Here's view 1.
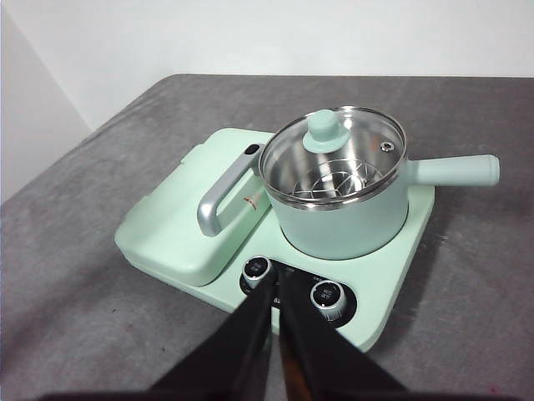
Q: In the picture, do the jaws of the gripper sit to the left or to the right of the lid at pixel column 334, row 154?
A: left
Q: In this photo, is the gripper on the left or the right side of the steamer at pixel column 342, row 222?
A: left
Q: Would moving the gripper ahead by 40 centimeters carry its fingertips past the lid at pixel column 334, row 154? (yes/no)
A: Yes
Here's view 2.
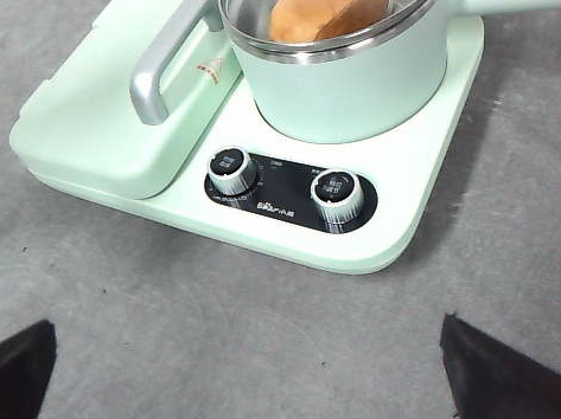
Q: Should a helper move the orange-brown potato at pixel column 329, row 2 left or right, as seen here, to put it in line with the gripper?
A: left
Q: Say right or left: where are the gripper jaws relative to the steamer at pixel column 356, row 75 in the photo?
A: left
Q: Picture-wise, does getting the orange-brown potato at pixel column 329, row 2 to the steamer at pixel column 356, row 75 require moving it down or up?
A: down
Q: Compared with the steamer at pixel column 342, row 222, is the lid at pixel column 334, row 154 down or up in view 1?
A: up
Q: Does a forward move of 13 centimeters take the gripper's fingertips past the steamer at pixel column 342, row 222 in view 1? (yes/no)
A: No
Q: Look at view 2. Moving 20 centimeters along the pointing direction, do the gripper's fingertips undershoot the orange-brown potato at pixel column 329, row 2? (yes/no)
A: Yes
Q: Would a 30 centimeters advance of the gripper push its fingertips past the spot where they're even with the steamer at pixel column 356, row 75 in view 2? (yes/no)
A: Yes
